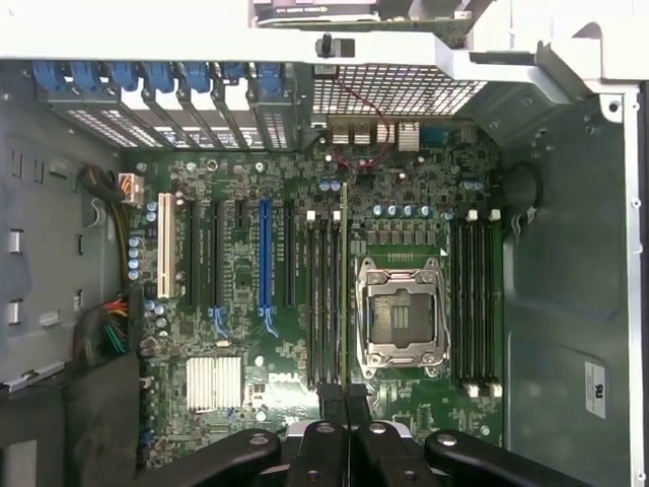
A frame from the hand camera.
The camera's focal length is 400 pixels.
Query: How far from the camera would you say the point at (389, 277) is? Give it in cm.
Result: 34.2 cm
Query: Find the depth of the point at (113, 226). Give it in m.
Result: 0.323 m
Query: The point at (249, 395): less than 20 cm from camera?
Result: no
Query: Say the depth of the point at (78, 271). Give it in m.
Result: 0.277 m
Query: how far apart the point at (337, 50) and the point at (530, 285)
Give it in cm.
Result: 23.3 cm
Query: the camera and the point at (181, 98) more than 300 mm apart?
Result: no
